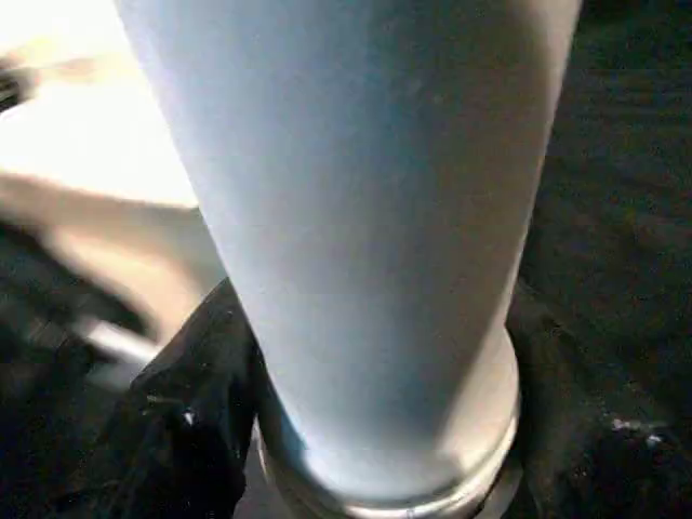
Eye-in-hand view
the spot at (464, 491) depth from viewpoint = 7.6 cm.
